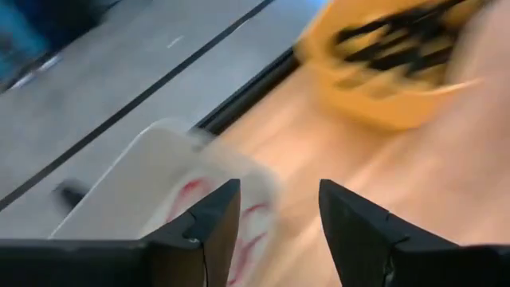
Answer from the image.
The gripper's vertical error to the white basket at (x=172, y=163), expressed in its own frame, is 5 centimetres down.
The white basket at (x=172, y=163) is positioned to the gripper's left.
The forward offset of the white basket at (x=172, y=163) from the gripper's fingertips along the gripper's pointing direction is 15 centimetres.
